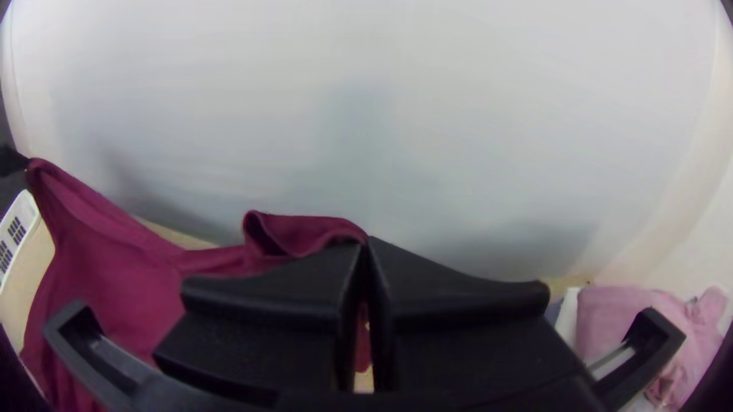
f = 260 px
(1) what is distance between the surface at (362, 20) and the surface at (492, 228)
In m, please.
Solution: That's roughly 0.320 m.
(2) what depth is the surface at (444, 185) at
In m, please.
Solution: Looks like 0.303 m.
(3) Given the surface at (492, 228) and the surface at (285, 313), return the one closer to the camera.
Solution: Pretty sure it's the surface at (285, 313).
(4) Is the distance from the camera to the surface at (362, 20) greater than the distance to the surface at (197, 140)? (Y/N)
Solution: N.
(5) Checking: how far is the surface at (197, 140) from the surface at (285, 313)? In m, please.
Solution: ~0.312 m
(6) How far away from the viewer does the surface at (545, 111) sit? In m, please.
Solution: Its depth is about 0.239 m.
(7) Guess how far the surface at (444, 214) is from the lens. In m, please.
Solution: The surface at (444, 214) sits about 0.331 m away.
